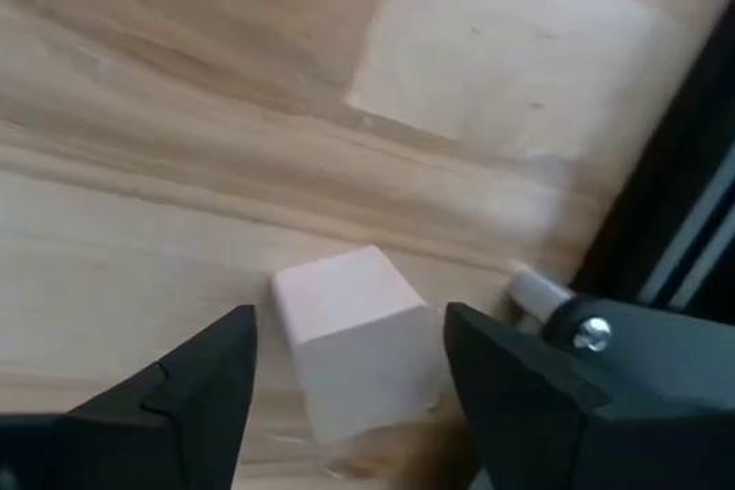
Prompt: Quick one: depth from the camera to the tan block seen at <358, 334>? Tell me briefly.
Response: Maybe 9.2cm.

